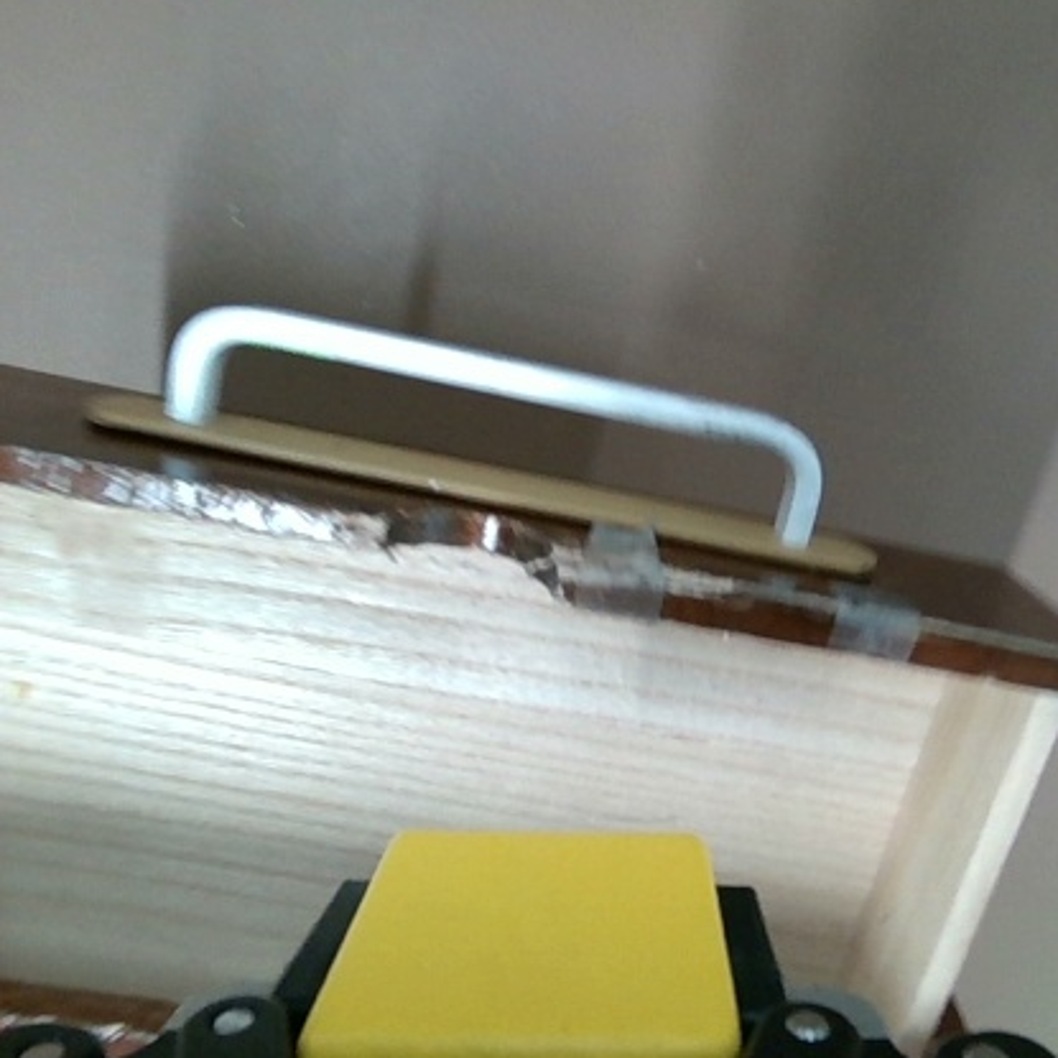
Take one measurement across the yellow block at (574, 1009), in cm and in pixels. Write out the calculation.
Real size ≈ 5.0 cm
Endpoints: (314, 1009), (732, 1009)
Apparent size = 732 - 314 = 418 px
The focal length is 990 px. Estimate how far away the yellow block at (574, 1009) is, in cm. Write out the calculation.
Depth = focal length × real size / apparent size = 990 × 5.0 / 418 = 11.8 cm
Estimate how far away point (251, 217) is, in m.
0.366
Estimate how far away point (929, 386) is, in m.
0.396
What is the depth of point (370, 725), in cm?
31.6
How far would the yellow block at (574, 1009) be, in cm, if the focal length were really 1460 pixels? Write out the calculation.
Depth = focal length × real size / apparent size = 1460 × 5.0 / 418 = 17.5 cm
